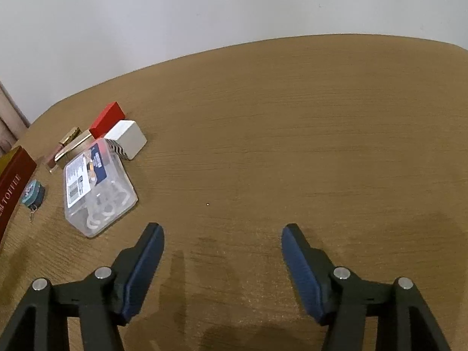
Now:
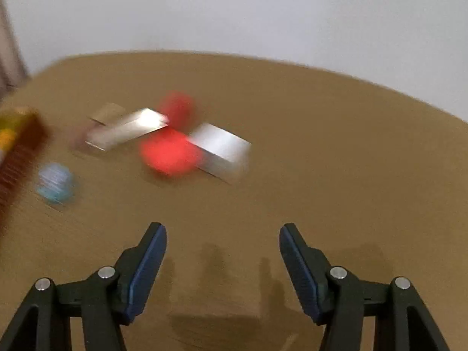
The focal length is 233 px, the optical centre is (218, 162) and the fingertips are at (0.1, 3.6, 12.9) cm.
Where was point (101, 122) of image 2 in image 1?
[64, 143]
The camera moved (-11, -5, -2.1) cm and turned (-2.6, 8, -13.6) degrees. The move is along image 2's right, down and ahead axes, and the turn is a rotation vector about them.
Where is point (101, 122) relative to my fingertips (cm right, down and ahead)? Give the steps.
In image 1: (64, 143)
Lens distortion: too large to triangulate
Depth ≈ 30.5 cm
Right of the camera ≈ -17.1 cm
Down from the camera ≈ -5.8 cm
Offset = (right, down, depth) - fingertips = (-17.1, -5.8, 30.5) - (0.1, 3.6, 12.9) = (-17.2, -9.4, 17.6) cm
Is that point where the fingertips would close? no
